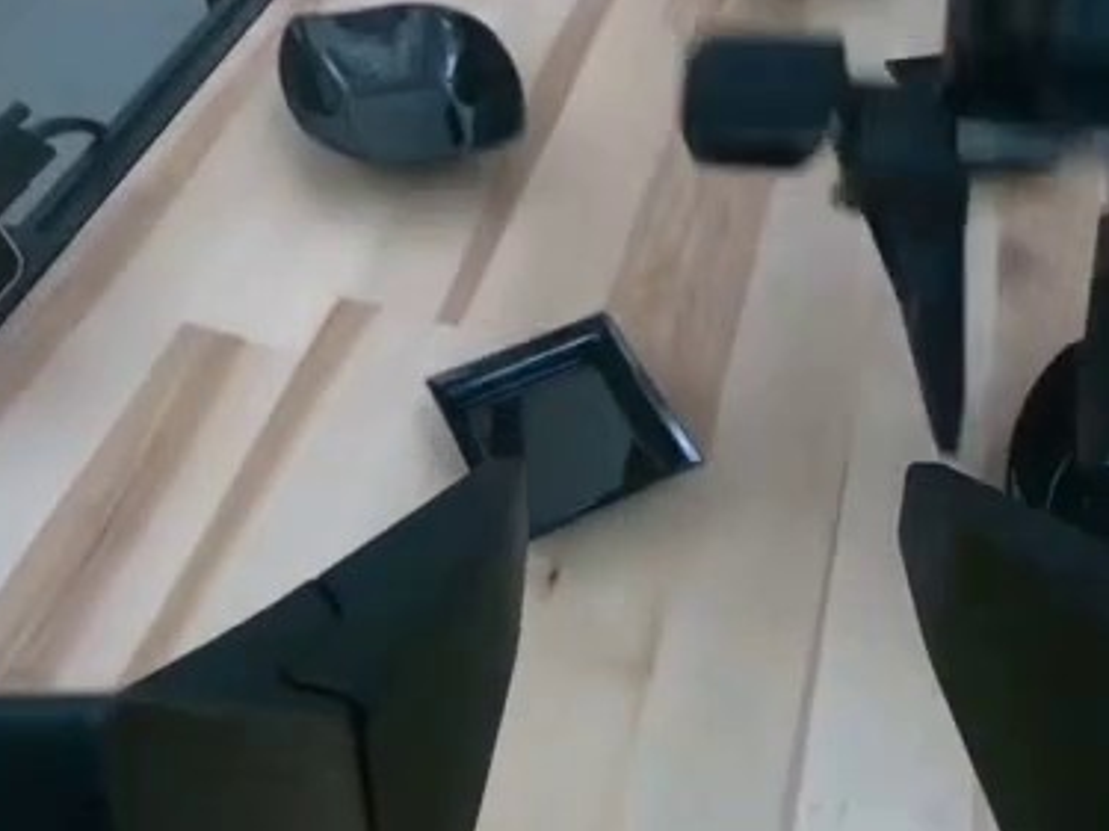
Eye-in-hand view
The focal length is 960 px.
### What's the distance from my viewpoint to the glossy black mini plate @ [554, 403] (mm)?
around 296 millimeters

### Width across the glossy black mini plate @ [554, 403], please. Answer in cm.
around 5.9 centimeters

